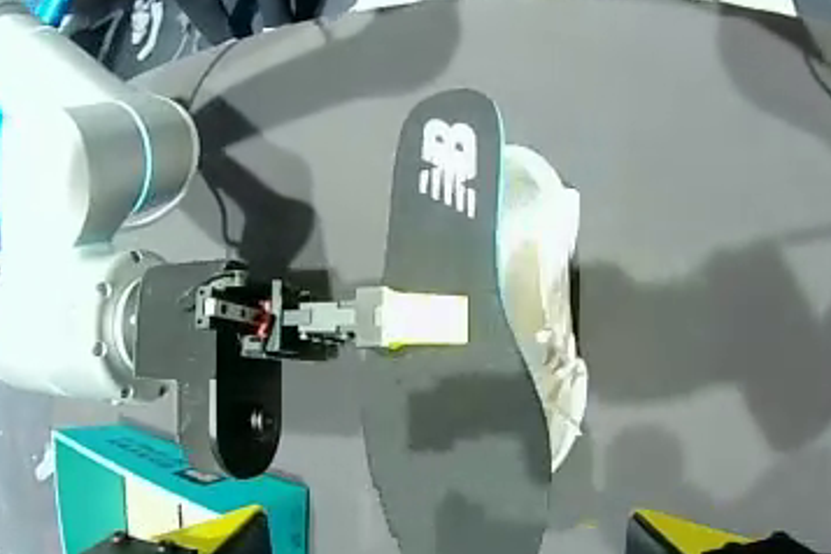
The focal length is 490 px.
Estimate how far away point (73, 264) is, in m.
0.240
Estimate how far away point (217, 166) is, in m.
0.585
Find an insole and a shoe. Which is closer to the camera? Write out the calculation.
Insole: pixel (452, 417), depth ≈ 22.7 cm
Shoe: pixel (536, 226), depth ≈ 40.1 cm
Comparison: 22.7 < 40.1
Answer: insole
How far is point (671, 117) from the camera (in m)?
0.441
